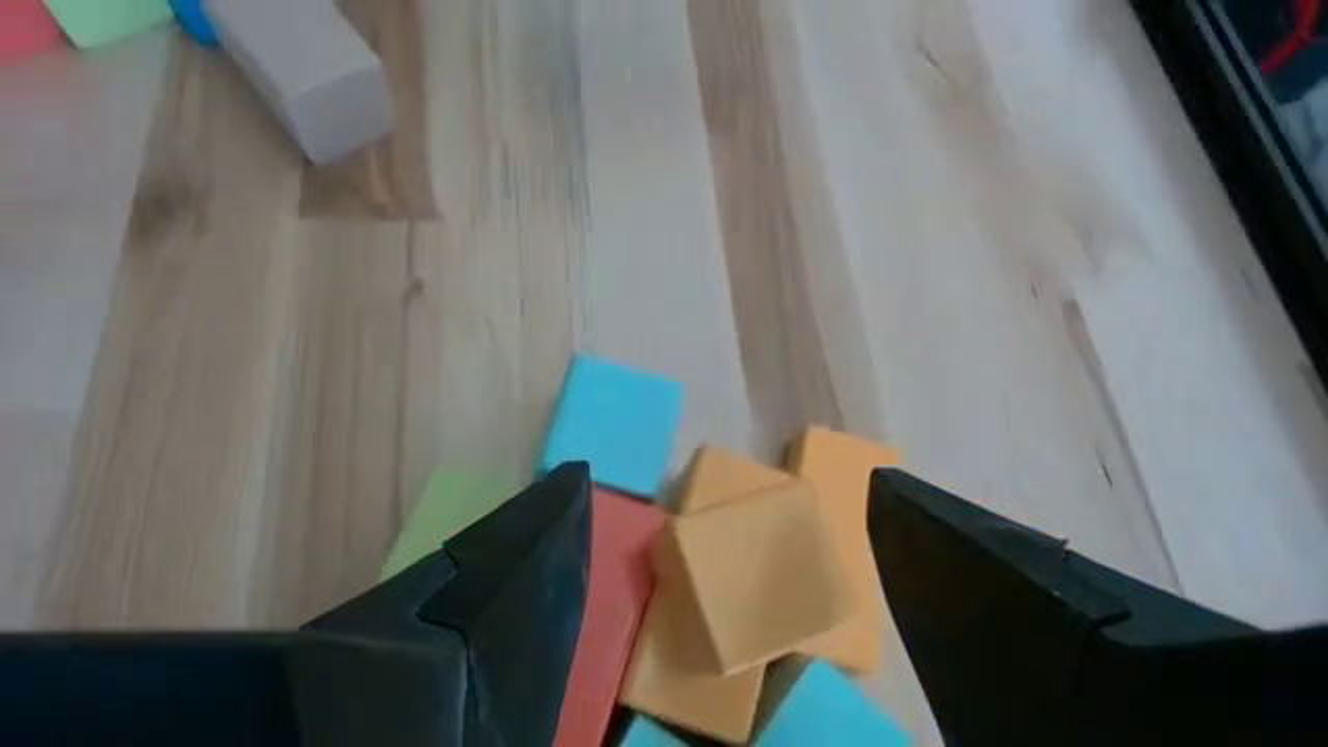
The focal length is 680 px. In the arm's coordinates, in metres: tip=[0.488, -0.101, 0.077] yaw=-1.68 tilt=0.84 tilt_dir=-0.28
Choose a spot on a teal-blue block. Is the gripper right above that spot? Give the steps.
Teal-blue block: pixel (615, 422)
Where the gripper would land: (713, 522)
Gap right in the picture ~ -0.017 m
Gap up in the picture ~ 0.031 m
Picture right, in the arm's axes = (cos(yaw), sin(yaw)) = (cos(-1.68), sin(-1.68)) = (-0.109, -0.994)
Picture up, in the arm's axes = (-sin(yaw), cos(yaw)) = (0.994, -0.109)
Move = gap right * picture right + gap up * picture up = -0.017 * (-0.109, -0.994) + 0.031 * (0.994, -0.109) = (0.033, 0.014) m
Goal = tip + move = (0.488, -0.101) + (0.033, 0.014) = (0.521, -0.087) m
Length of the move = sqrt(0.033**2 + 0.014**2) = 0.036 m
Lined up (within 0.02 m)? 0.036 >= 0.02, so no
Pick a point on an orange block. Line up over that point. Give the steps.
Orange block: pixel (752, 575)
Where the gripper would land: (713, 522)
Gap right in the picture ~ 0.007 m
Gap up in the picture ~ -0.009 m
Picture right, in the arm's axes = (cos(yaw), sin(yaw)) = (cos(-1.68), sin(-1.68)) = (-0.109, -0.994)
Picture up, in the arm's axes = (-sin(yaw), cos(yaw)) = (0.994, -0.109)
Move = gap right * picture right + gap up * picture up = 0.007 * (-0.109, -0.994) + (-0.009) * (0.994, -0.109) = (-0.010, -0.006) m
Goal = tip + move = (0.488, -0.101) + (-0.010, -0.006) = (0.478, -0.107) m
Length of the move = sqrt((-0.010)**2 + (-0.006)**2) = 0.012 m
Lined up before the move (within 0.02 m)? 0.012 < 0.02, so yes
